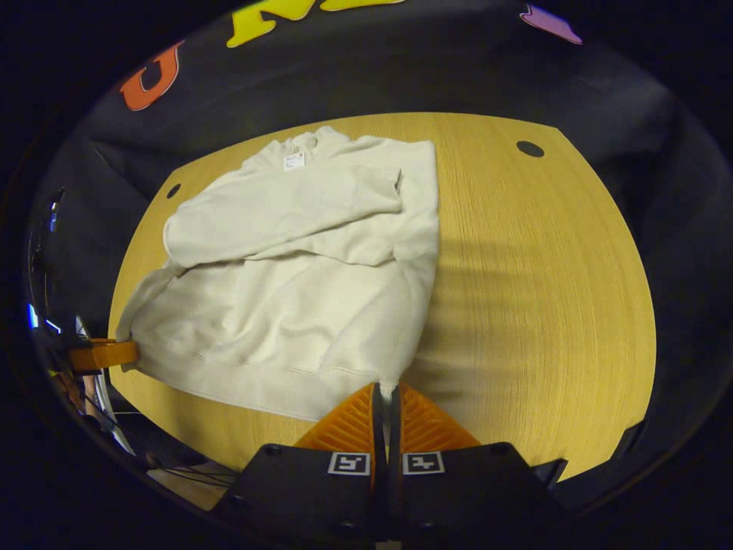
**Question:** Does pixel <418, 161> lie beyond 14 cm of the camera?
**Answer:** Yep

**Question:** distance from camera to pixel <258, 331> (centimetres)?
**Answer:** 25.7 cm

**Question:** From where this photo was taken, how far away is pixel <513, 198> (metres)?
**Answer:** 0.285 m

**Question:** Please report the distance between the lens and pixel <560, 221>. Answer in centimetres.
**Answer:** 25.4 cm

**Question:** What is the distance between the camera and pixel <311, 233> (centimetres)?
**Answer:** 28.5 cm

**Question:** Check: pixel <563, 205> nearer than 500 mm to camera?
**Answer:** Yep

